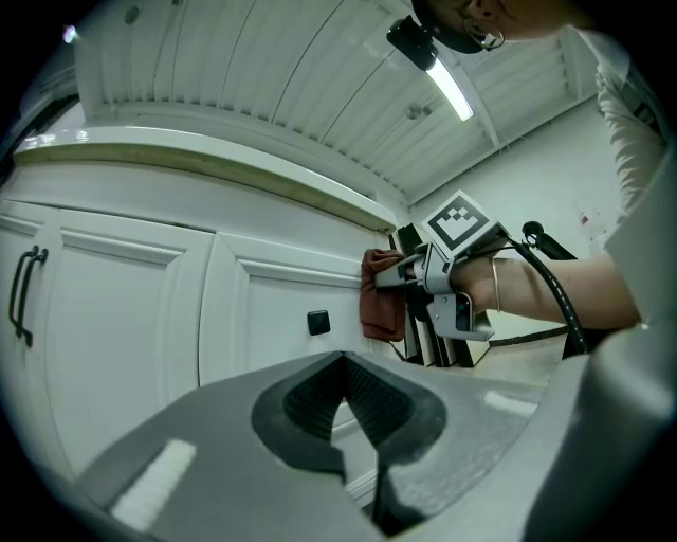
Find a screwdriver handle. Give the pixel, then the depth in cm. Not in this picture.
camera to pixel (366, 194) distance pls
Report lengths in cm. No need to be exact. 234
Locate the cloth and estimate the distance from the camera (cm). (379, 296), 25 cm
